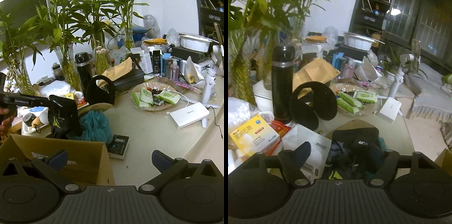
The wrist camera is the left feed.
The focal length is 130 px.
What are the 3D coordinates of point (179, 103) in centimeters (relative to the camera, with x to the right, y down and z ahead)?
(28.3, -3.8, 49.4)

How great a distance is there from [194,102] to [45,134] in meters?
0.632

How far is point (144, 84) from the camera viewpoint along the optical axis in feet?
2.041

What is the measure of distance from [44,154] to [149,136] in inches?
12.00

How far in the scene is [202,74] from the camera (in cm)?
62.1

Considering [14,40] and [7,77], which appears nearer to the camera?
[7,77]

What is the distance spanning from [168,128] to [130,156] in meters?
0.169

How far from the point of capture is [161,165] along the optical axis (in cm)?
11.3

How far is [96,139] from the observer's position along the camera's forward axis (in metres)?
0.306

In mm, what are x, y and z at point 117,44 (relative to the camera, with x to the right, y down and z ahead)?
(57, -682, 1169)

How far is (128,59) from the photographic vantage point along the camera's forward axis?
1.912 feet

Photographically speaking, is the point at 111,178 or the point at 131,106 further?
the point at 131,106

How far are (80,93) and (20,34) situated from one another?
40.5cm

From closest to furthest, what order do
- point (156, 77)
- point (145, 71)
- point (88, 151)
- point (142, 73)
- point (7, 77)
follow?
point (88, 151), point (7, 77), point (142, 73), point (156, 77), point (145, 71)

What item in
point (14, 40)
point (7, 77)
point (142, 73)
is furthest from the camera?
point (142, 73)

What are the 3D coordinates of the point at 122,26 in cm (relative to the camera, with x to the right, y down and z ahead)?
(6.0, -51.4, 64.8)

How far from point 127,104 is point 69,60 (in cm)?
35.5

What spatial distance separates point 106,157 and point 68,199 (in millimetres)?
152

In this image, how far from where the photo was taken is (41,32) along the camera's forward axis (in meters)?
0.458

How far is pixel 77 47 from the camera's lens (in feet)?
3.418

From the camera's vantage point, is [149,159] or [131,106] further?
[131,106]

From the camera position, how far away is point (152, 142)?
1.234 ft

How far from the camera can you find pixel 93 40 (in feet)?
2.099
